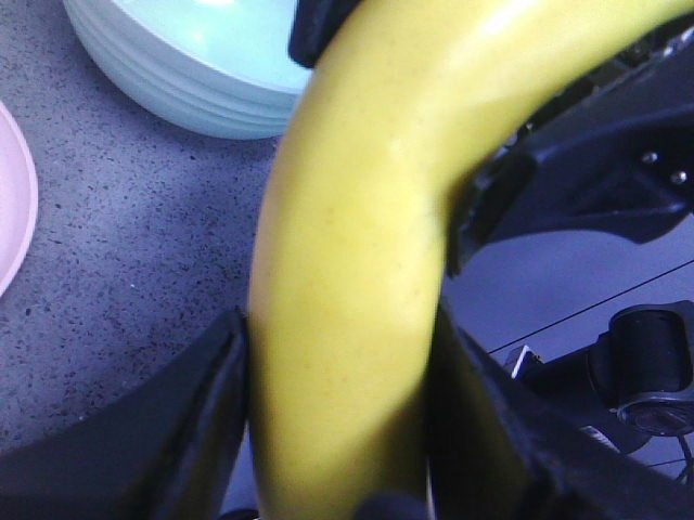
the surface at 311,426 depth from viewpoint (millimetres) = 100
range to the surface at 46,101 (millimetres) = 305
the surface at 15,203 distance from viewpoint (millimetres) = 249
the surface at 30,359 depth (from camera) (millimetres) = 238
dist the surface at 384,79 to the surface at 586,365 (millimetres) = 454
depth of the surface at 384,79 (millimetres) = 90
